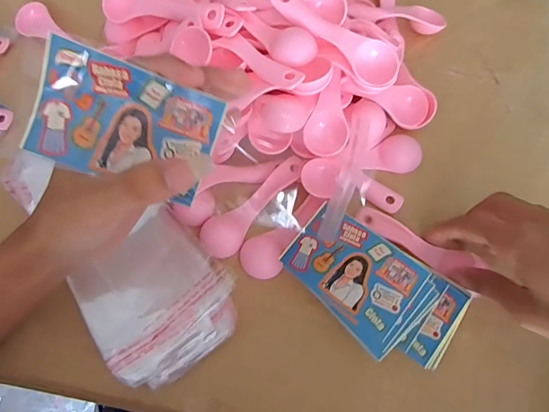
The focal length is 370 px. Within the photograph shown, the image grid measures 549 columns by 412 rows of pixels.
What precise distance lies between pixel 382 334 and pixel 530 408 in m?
0.124

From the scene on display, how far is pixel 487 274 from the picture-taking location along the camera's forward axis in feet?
0.863

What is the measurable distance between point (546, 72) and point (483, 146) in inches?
3.91

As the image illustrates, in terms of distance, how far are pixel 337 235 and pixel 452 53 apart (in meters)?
0.229

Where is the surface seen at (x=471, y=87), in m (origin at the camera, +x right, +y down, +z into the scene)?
(0.183, -0.110, 0.357)

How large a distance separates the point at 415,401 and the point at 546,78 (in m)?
0.308

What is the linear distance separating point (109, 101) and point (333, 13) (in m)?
0.195

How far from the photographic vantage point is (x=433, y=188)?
0.326 m

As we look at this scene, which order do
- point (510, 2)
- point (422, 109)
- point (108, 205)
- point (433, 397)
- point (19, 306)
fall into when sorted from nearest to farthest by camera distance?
point (108, 205) → point (19, 306) → point (433, 397) → point (422, 109) → point (510, 2)

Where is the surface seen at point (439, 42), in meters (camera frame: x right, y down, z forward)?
(0.161, -0.160, 0.372)

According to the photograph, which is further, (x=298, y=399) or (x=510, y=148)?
(x=510, y=148)

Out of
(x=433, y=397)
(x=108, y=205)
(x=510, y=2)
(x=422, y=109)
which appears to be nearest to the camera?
(x=108, y=205)

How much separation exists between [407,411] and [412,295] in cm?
8.5

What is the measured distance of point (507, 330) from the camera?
11.32 inches

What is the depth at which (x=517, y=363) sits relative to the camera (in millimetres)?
283

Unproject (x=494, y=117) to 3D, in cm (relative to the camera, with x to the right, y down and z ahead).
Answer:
(19.8, -8.0, 34.7)

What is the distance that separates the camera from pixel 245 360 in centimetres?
28.7

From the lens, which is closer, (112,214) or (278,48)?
(112,214)

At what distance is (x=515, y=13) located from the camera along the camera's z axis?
0.380 m

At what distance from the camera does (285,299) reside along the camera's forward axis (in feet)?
0.980

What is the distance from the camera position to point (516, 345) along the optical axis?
0.939 ft

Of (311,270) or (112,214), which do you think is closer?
(112,214)

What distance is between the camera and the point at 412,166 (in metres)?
0.333
